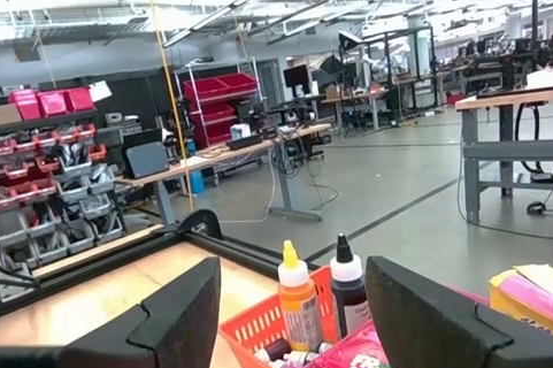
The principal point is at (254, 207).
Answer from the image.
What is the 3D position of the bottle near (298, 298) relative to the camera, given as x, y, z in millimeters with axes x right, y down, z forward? [39, 82, 339]
